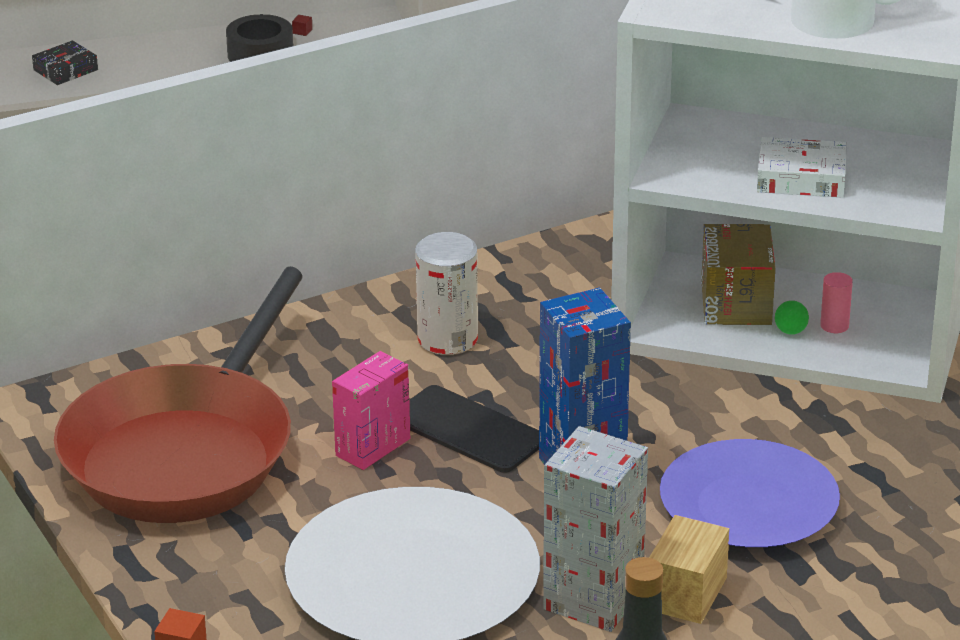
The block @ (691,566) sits two hundred fifty-five centimetres from the camera.
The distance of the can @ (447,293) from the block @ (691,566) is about fifty centimetres.
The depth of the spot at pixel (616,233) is two hundred eighty-eight centimetres.
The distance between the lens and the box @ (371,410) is two hundred seventy-six centimetres.
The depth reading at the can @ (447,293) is two hundred ninety-one centimetres.
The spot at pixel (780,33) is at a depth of two hundred seventy-two centimetres.
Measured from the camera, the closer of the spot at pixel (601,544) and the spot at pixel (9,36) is the spot at pixel (601,544).
